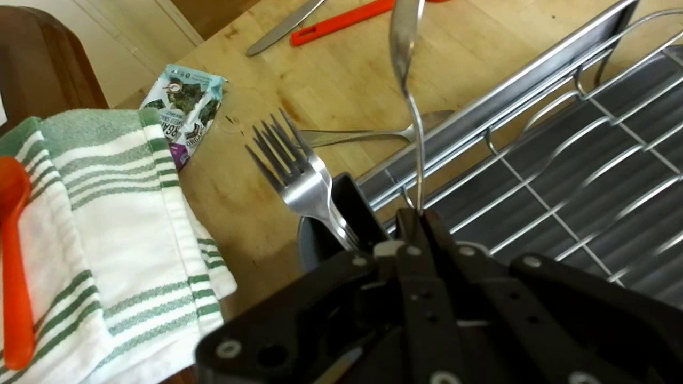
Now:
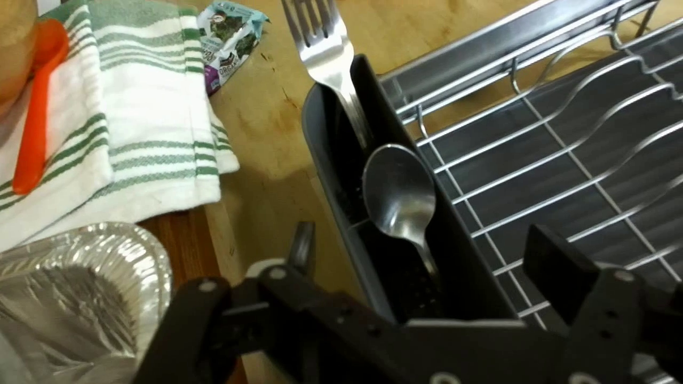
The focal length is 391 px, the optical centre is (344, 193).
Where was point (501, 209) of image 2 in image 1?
hidden
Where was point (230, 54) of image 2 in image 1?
[195, 126]
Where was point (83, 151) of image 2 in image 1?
[75, 316]
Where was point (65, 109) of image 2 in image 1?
[45, 263]
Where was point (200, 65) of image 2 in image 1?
[175, 176]
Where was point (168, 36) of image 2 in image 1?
[135, 149]
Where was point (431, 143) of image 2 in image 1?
hidden
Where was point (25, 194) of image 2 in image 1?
[22, 371]
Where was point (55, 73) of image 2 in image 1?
[23, 219]
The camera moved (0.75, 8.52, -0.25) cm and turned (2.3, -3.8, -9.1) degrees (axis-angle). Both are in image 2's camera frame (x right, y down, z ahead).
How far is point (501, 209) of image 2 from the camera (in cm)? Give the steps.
Same point in image 1: hidden, so can't triangulate
Depth by eye ≈ 29.5 cm
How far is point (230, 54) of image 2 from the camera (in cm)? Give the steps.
Same point in image 1: (195, 126)
Lens distortion: small
With the camera's turn undone = (195, 126) rotated by (-2.3, 3.8, 9.1) degrees = (236, 123)
Disparity in y = 123 − 54 = 69 px
Pixels from centre = 123 − 193 = -70 px
Depth = (focal length × move down − pixels from centre × move ahead) / disparity = (391 × 8.52 − (-70) × (-0.25)) / 69 = (3331.32 − 17.5) / 69 = 3313.82 / 69 = 48.0 cm
